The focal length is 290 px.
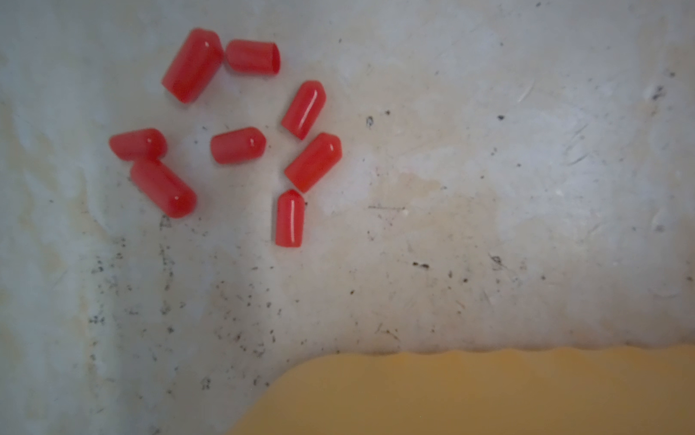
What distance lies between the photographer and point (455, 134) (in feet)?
0.311

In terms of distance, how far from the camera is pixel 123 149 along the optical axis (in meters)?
0.102

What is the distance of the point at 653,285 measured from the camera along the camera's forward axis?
0.088 meters

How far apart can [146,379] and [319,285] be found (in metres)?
0.077

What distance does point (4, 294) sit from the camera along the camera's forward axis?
116mm

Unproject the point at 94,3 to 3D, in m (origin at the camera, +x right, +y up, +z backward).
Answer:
(-0.097, 0.077, -0.110)

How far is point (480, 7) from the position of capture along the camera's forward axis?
3.68 inches

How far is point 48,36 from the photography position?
0.368ft

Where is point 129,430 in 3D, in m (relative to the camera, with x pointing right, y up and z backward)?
(-0.085, -0.077, -0.110)

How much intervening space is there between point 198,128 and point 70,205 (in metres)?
0.060

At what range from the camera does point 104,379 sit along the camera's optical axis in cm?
11.1

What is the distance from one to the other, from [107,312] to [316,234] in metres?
0.089

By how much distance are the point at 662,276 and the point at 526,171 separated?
0.049 meters

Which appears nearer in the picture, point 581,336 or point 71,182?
point 581,336

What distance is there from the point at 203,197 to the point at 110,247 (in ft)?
0.141

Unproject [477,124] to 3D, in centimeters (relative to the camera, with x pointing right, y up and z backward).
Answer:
(4.2, 2.8, -9.4)

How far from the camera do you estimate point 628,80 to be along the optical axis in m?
0.089

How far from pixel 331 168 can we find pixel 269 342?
0.062 metres

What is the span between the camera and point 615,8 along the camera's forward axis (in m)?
0.089

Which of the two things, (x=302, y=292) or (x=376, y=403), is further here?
(x=302, y=292)

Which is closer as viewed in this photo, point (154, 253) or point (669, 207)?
point (669, 207)
